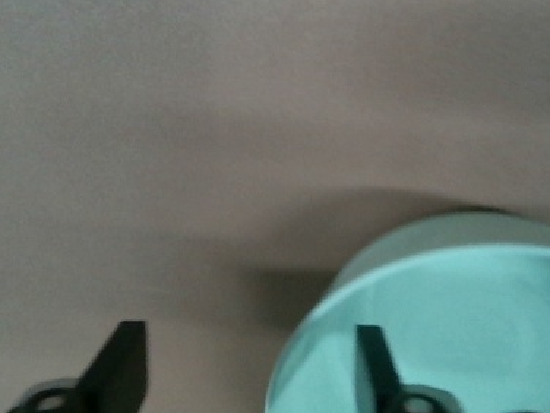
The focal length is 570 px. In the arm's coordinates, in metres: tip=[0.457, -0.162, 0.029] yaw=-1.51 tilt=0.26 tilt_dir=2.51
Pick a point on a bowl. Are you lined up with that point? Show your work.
Bowl: at (543, 350)
Where the gripper would land: (272, 309)
Offset right in the picture ≈ 0.090 m
Offset up in the picture ≈ -0.005 m
Picture right, in the arm's axes = (cos(yaw), sin(yaw)) = (cos(-1.51), sin(-1.51)) = (0.061, -0.998)
Picture up, in the arm's axes = (-sin(yaw), cos(yaw)) = (0.998, 0.061)
Move = offset right · picture right + offset up · picture up = 0.090 · (0.061, -0.998) + (-0.005) · (0.998, 0.061) = (0.000, -0.090) m
Target = tip + move = (0.457, -0.162) + (0.000, -0.090) = (0.457, -0.252) m
Distance to move = √(0.000² + (-0.090)²) = 0.090 m
Lined up (within 0.02 m)? 0.090 ≥ 0.02, so no
